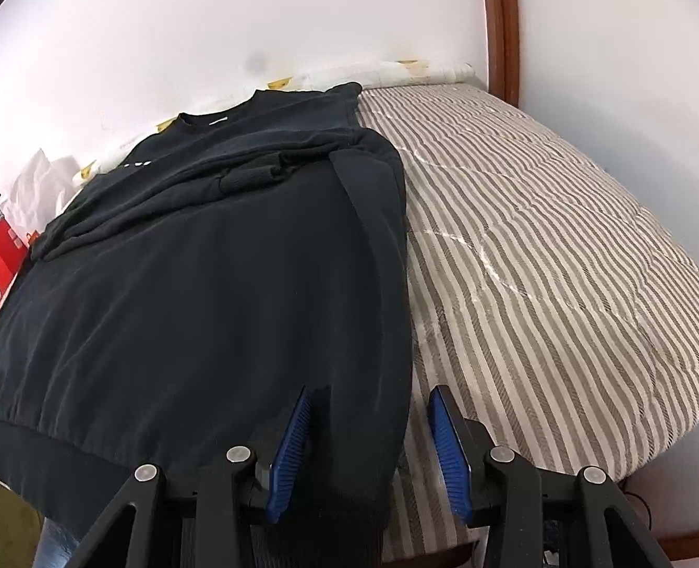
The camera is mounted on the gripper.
farther from camera: the spot at <230, 394> or the spot at <508, 536>? Use a full sentence.
=> As for the spot at <230, 394> and the spot at <508, 536>, the farther away is the spot at <230, 394>.
farther from camera: the spot at <456, 261> or the spot at <489, 190>? Use a full sentence.
=> As for the spot at <456, 261> and the spot at <489, 190>, the farther away is the spot at <489, 190>.
farther from camera: the spot at <634, 300> or the spot at <466, 75>? Use a full sentence.
=> As for the spot at <634, 300> and the spot at <466, 75>, the farther away is the spot at <466, 75>.
What's the z-distance of the spot at <469, 366> from the camera? (in centimeters) Answer in a sentence.
=> The camera's distance to the spot at <469, 366> comes out to 12.7 cm.
how far apart the spot at <508, 536> and the spot at <456, 261>
(in centimeters) Use a full sentence.
=> Measured in 3D, the distance from the spot at <508, 536> to the spot at <456, 261> is 14.5 cm.
How far from the spot at <489, 190> is the spot at <634, 300>? (in centimeters) Reply in plain English.
=> Straight-line distance, the spot at <634, 300> to the spot at <489, 190>: 13.0 cm.
